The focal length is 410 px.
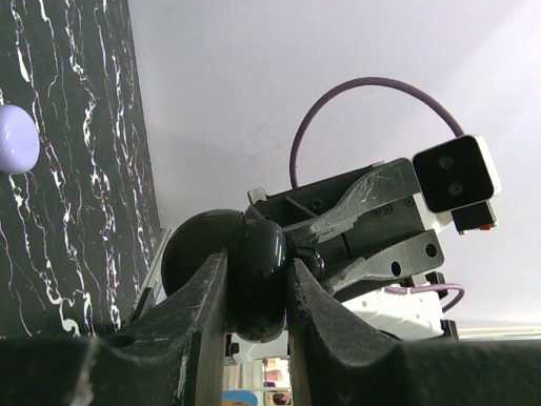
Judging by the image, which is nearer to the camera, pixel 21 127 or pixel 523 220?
pixel 21 127

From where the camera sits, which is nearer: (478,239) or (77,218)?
(77,218)

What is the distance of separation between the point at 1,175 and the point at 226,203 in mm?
504

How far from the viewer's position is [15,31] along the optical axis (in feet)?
1.056

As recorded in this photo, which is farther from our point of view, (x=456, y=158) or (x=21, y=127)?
(x=21, y=127)

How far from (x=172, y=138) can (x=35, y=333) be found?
0.462m

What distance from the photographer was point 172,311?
92mm

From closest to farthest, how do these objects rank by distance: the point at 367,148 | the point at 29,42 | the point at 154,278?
1. the point at 29,42
2. the point at 154,278
3. the point at 367,148

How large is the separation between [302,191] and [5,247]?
0.226m

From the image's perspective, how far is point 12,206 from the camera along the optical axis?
0.307 metres

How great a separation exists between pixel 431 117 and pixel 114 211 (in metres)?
0.551

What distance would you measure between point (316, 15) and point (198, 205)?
1.285 feet

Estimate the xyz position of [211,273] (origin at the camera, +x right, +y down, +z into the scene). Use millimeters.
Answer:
(-18, 21, 121)

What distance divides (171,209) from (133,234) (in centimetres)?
18.3

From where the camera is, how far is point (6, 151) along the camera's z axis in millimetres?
276

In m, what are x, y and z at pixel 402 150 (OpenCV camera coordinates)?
(0.240, -0.094, 0.756)

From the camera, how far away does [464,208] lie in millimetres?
264

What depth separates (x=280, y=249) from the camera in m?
0.141

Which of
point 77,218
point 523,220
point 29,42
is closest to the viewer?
point 29,42

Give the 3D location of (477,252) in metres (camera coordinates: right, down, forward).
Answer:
(0.416, 0.101, 0.832)

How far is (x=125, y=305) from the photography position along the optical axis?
0.558 meters

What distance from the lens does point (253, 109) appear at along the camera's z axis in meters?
0.723

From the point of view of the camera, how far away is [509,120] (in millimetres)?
736
